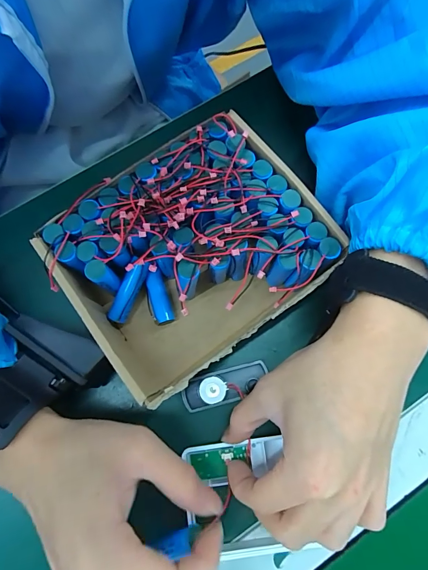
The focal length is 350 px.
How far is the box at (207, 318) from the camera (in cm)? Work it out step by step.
Edges: (104, 355), (302, 182)
Real size: about 18.5 cm
Size in the image = sqrt((302 - 104)^2 + (355 - 182)^2) = 263 px
Distance = focal length * real size / size in the image = 350 * 18.5 / 263 = 24.6 cm
